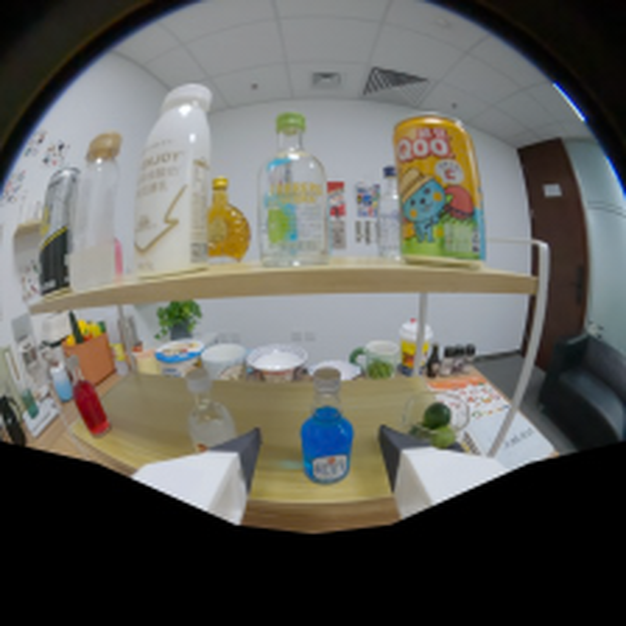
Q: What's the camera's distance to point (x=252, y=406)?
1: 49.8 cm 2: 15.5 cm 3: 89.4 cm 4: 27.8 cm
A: 4
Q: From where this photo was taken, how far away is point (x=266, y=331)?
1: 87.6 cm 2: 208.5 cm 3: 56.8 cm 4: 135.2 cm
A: 2
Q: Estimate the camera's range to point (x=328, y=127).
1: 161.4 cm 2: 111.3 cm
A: 1
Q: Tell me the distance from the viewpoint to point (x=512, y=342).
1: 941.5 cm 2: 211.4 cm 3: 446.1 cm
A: 2
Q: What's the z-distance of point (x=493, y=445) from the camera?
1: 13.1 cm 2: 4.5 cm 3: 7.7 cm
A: 1
